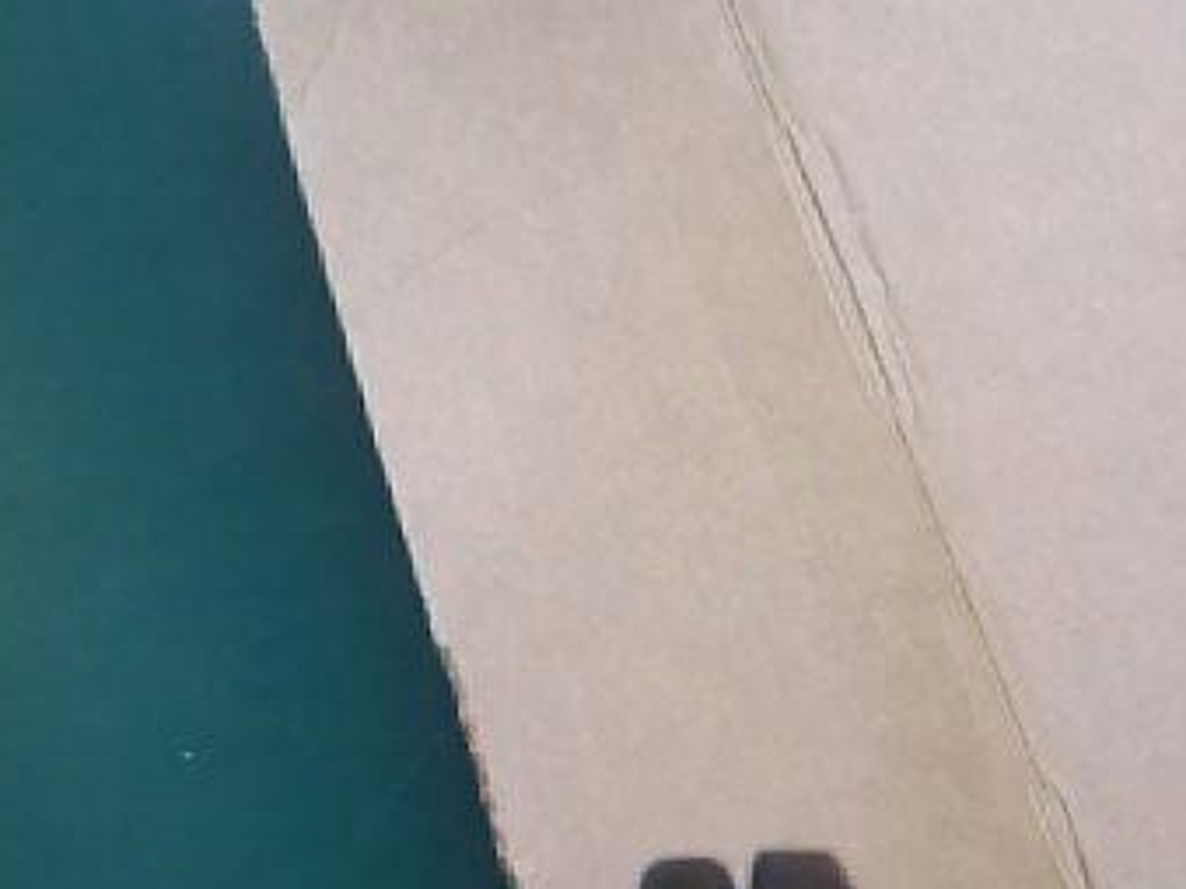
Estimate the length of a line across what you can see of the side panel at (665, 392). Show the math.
True size: about 9.1 cm
Opposite edges: (388, 478), (847, 337)
Size in the image = sqrt((847 - 388)^2 + (478 - 337)^2) = 480 px
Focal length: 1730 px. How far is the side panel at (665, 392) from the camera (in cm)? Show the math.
Depth = focal length * true size / size in the image = 1730 * 9.1 / 480 = 32.8 cm
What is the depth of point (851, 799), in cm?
30.3
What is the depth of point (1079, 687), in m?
0.307
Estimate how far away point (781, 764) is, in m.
0.306
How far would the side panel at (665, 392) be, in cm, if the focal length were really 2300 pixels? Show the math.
Depth = focal length * true size / size in the image = 2300 * 9.1 / 480 = 43.6 cm
